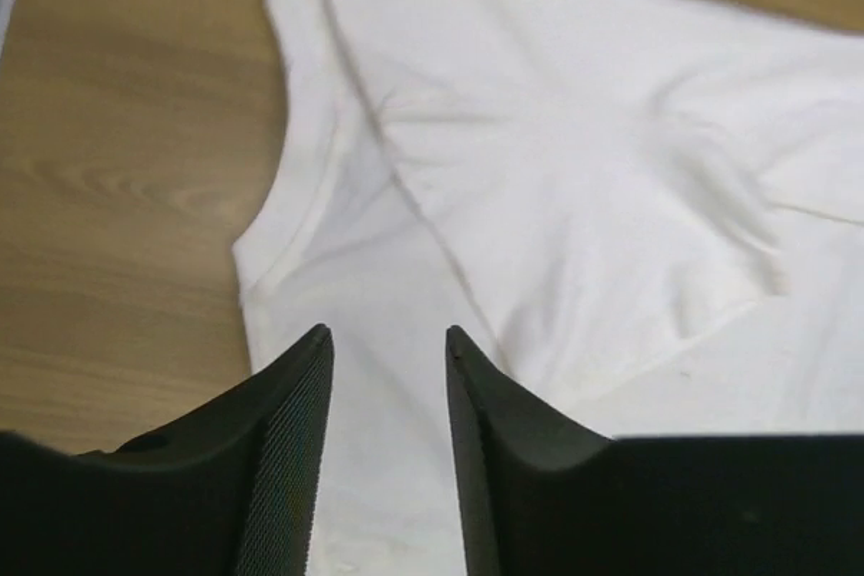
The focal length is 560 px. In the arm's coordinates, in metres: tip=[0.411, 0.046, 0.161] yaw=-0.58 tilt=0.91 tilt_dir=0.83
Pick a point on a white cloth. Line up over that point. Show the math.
White cloth: pixel (543, 151)
Where the gripper would land: (339, 306)
Error right in the picture: about 0.116 m
Error up in the picture: about 0.086 m
Picture right, in the arm's axes = (cos(yaw), sin(yaw)) = (cos(-0.58), sin(-0.58)) = (0.836, -0.548)
Picture up, in the arm's axes = (-sin(yaw), cos(yaw)) = (0.548, 0.836)
Move = error right * picture right + error up * picture up = 0.116 * (0.836, -0.548) + 0.086 * (0.548, 0.836) = (0.144, 0.008) m
New position = tip + move = (0.411, 0.046) + (0.144, 0.008) = (0.555, 0.054) m
Distance to move = sqrt(0.144^2 + 0.008^2) = 0.144 m
Already lined up (within 0.02 m)? 0.144 >= 0.02, so no
